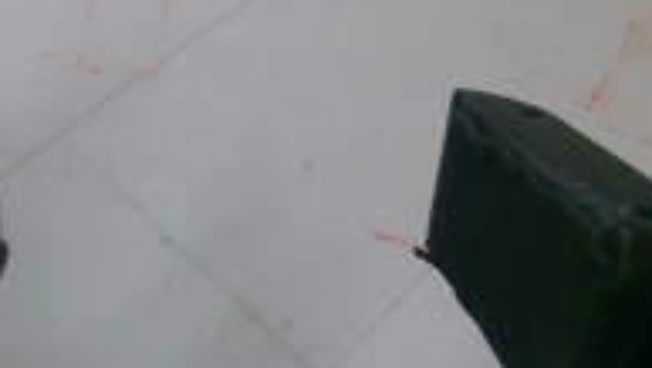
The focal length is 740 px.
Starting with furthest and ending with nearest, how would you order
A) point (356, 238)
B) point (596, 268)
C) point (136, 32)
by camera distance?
point (136, 32) > point (356, 238) > point (596, 268)

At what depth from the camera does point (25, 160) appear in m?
0.183

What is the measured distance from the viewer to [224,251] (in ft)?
0.591

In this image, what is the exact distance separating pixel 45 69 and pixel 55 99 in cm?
1.2

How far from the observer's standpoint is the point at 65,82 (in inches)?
7.80

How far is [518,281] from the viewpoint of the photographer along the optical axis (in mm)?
97

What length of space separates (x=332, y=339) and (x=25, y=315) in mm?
72

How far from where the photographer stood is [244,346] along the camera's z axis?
16.9 cm

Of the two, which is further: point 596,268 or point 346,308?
point 346,308

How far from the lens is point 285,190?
19.3 cm

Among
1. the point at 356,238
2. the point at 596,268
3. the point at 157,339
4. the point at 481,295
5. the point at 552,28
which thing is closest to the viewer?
the point at 596,268

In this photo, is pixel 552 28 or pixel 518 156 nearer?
pixel 518 156

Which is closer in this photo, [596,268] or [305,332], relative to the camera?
[596,268]

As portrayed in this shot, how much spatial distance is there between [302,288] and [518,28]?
11.1cm

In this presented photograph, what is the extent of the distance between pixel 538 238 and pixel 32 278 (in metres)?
0.121

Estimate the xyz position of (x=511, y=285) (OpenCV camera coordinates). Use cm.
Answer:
(2.2, 1.3, 9.8)

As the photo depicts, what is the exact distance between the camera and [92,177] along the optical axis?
0.184 meters

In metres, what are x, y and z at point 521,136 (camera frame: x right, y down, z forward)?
(0.024, -0.006, 0.099)

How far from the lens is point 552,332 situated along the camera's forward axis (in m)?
0.090

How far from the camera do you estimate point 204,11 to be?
22.1 cm

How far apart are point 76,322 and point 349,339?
0.210ft

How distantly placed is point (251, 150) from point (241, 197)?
15 millimetres

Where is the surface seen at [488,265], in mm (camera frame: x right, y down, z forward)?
(21, 11, 102)
